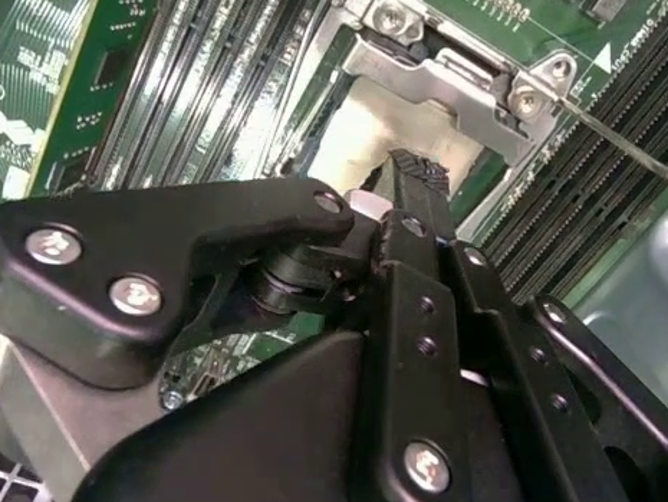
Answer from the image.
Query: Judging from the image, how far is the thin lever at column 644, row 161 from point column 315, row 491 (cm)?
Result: ~15.7 centimetres.
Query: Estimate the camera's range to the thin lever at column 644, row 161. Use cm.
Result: ~17.1 centimetres.
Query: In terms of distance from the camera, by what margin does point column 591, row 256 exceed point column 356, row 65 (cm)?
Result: ~4.6 centimetres.
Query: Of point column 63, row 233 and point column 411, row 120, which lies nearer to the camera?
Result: Point column 63, row 233.
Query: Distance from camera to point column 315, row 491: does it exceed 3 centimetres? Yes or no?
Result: Yes.
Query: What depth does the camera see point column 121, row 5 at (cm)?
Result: ~13.1 centimetres.
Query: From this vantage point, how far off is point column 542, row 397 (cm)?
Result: ~8.3 centimetres.
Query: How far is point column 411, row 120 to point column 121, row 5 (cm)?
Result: ~8.0 centimetres.
